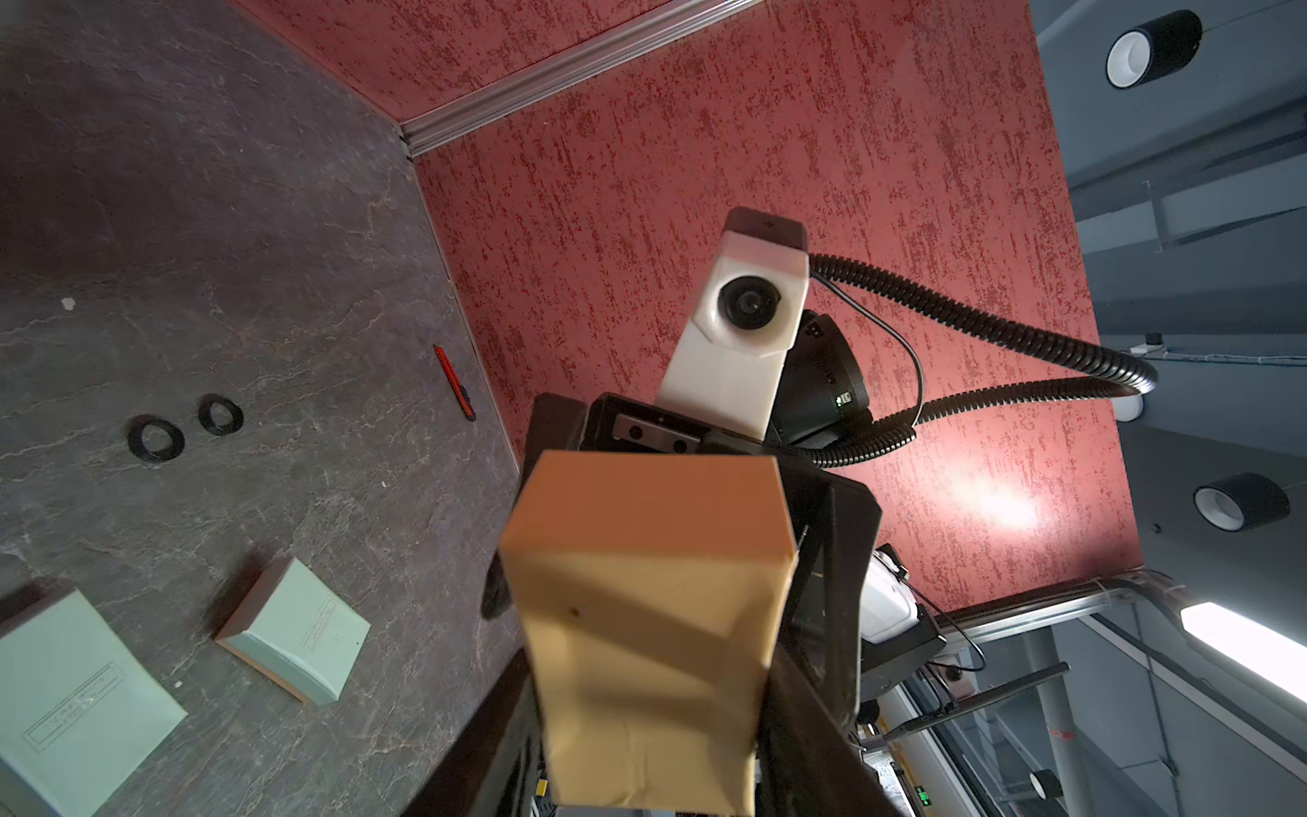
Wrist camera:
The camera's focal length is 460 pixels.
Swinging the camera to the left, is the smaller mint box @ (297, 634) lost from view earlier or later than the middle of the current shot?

later

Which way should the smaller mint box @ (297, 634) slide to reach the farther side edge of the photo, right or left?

right

